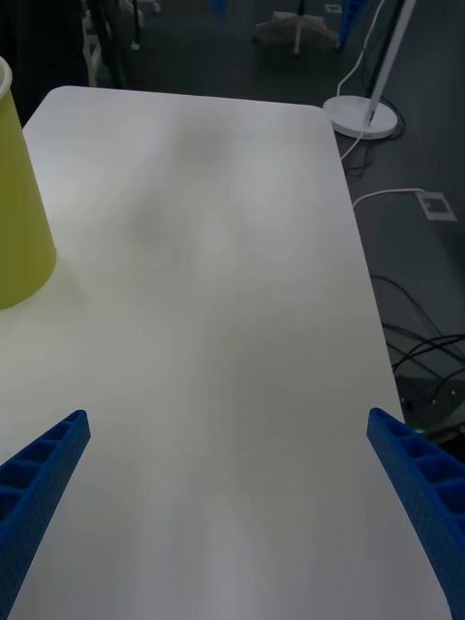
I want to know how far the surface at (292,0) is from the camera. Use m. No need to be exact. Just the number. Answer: 3.58
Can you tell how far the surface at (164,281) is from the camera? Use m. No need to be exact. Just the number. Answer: 0.51
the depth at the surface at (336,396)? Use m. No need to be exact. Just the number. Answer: 0.43
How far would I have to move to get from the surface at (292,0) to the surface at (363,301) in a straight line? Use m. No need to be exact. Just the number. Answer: 4.27
